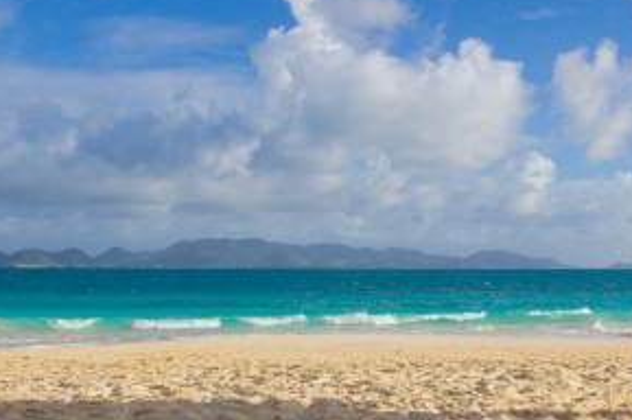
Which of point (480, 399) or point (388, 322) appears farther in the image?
point (388, 322)

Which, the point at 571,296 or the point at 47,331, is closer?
the point at 47,331

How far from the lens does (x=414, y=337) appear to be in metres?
20.6

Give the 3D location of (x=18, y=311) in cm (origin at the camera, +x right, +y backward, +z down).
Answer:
(-1318, -3609, 460)

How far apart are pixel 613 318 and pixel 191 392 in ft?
74.5

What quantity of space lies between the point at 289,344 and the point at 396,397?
970 centimetres

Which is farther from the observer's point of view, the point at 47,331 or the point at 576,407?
the point at 47,331

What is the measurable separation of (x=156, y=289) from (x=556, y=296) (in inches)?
1163

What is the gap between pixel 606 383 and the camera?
9.77 m

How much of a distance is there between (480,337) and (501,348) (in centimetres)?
378

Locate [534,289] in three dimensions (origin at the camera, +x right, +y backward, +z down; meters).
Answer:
(17.59, -62.43, 6.45)

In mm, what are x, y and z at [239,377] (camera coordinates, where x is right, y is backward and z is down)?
(-993, -10383, 2208)

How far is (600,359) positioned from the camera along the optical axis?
13429mm

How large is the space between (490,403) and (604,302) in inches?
1567

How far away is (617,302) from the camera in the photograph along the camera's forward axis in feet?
147

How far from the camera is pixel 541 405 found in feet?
26.9

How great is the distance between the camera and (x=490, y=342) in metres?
19.0

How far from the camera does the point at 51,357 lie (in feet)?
45.9

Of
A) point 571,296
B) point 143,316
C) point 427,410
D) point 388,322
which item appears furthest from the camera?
point 571,296

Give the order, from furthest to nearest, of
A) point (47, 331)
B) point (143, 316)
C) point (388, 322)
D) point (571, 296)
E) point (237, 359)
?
point (571, 296) > point (143, 316) > point (388, 322) > point (47, 331) > point (237, 359)

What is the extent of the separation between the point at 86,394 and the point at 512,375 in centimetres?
543

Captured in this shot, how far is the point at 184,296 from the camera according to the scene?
2001 inches

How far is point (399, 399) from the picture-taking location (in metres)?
8.60
